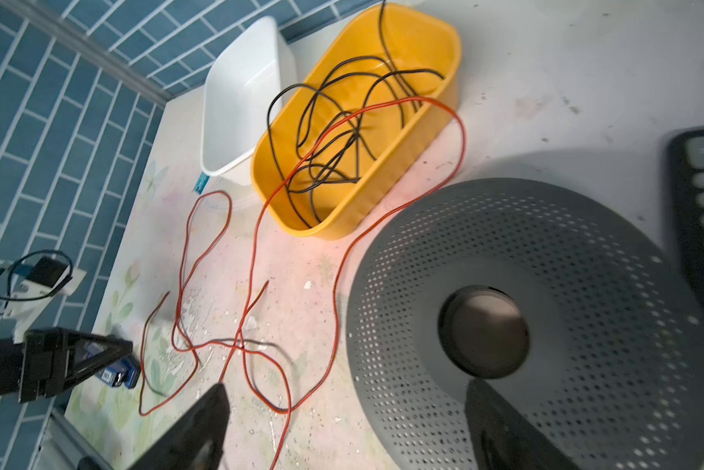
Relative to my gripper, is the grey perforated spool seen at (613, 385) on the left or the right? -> right
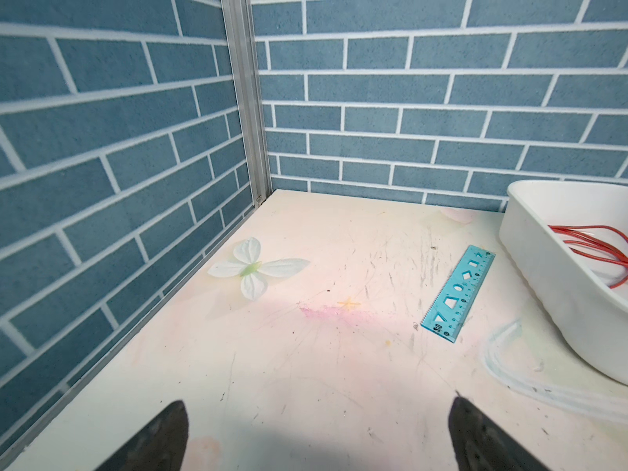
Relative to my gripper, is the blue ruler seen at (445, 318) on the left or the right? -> right
